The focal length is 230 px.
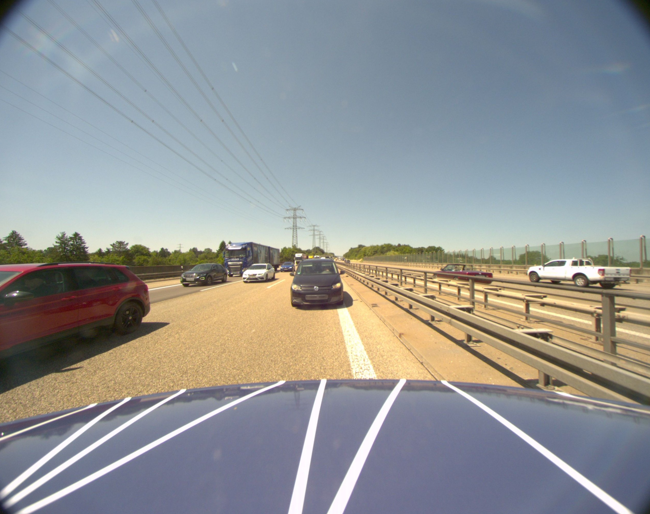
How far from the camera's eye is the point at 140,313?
5570 mm

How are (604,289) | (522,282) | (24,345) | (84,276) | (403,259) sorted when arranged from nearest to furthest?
(24,345) < (84,276) < (522,282) < (604,289) < (403,259)

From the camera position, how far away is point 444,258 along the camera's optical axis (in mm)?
47524

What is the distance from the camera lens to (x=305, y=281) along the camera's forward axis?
7.71 m

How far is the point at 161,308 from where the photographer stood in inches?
350

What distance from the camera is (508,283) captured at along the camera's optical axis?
9841 millimetres

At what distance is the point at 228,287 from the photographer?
51.2ft

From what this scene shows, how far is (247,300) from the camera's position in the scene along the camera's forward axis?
10.4 m

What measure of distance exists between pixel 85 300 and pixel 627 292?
72.6ft

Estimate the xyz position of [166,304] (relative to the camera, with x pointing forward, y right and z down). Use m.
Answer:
(9.78, -6.71, 1.99)

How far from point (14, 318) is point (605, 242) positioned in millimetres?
33035

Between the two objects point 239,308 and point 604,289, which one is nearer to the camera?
point 239,308

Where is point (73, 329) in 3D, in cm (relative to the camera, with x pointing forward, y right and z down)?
(406, -442, 128)

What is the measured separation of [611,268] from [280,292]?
1877 cm

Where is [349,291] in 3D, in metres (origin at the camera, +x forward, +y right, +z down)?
(12.13, 1.23, 1.76)

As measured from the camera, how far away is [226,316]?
24.1 feet

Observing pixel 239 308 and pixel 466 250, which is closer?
pixel 239 308

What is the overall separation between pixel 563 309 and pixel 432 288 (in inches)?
331

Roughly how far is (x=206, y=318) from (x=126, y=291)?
7.45 feet

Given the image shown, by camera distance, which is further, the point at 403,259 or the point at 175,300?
the point at 403,259

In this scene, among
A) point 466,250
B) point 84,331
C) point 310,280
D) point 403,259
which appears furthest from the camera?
point 403,259

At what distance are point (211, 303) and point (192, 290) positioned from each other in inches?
244

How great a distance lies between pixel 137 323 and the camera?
5.43 metres
